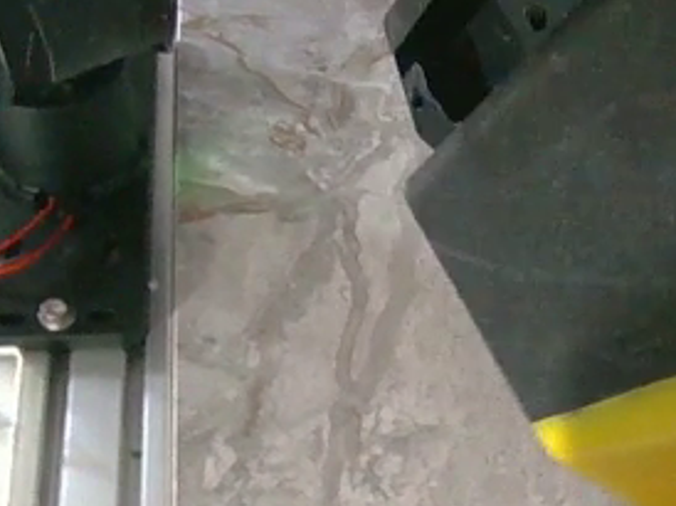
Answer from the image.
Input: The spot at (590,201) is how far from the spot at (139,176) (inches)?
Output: 15.4
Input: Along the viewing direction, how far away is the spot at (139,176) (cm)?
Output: 45.5
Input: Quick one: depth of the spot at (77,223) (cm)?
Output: 44.0
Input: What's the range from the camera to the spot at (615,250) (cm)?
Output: 8.0
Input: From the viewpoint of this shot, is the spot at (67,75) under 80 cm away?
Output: yes
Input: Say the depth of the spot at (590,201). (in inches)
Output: 3.2
